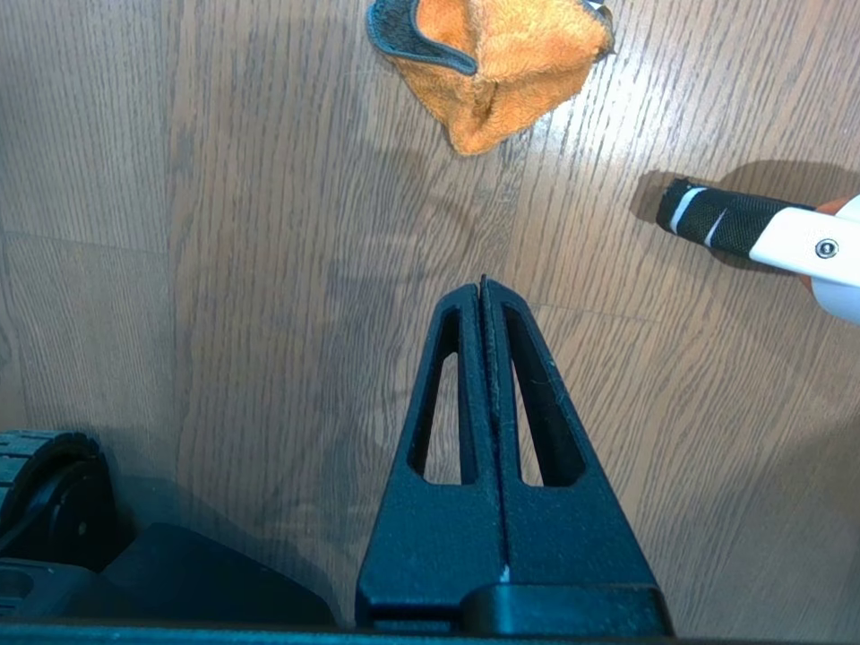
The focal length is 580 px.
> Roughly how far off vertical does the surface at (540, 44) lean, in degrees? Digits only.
83
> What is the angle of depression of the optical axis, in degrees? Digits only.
69
